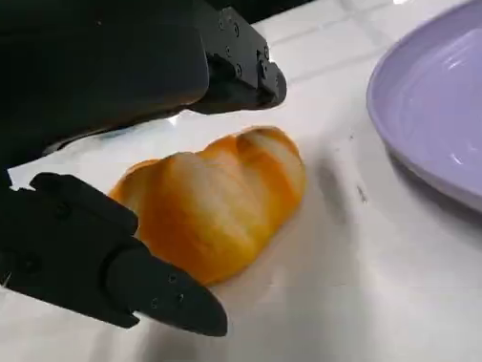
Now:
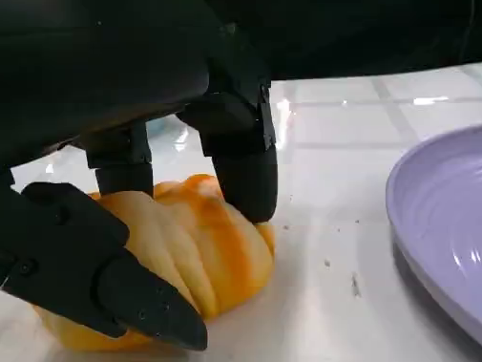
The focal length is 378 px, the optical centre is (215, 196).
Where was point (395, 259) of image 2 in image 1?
[394, 164]
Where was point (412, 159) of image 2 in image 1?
[386, 67]
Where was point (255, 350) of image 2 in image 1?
[291, 268]
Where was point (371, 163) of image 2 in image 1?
[353, 80]
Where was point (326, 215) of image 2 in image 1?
[323, 140]
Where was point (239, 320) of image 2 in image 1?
[272, 249]
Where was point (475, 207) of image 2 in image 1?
[453, 93]
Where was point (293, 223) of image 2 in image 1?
hidden
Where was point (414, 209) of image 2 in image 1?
[398, 112]
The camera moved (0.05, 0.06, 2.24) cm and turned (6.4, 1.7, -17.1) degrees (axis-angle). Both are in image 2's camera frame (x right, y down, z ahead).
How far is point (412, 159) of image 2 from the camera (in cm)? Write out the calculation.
In image 1: (386, 67)
Lens distortion: small
Corrected for the turn = (386, 67) rotated by (-6.4, -1.7, 17.1) degrees = (392, 165)
Disparity in x = 392 − 412 = -20 px
Pixels from centre = 392 − 215 = 177 px
Depth = (focal length × move right − pixels from centre × move ahead) ÷ disparity = (378 × 0.05 − 177 × 2.24) ÷ (-20) = (18.9 − 396.48) ÷ (-20) = -377.58 ÷ (-20) = 18.9 cm
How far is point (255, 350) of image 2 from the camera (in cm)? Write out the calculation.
In image 1: (291, 268)
Lens distortion: small
Corrected for the turn = (291, 268) rotated by (-6.4, -1.7, 17.1) degrees = (250, 330)
Disparity in y = 330 − 350 = -20 px
Pixels from centre = 330 − 196 = 134 px
Depth = (focal length × move down − pixels from centre × move ahead) ÷ disparity = (378 × 0.06 − 134 × 2.24) ÷ (-20) = (22.68 − 300.16) ÷ (-20) = -277.48 ÷ (-20) = 13.9 cm
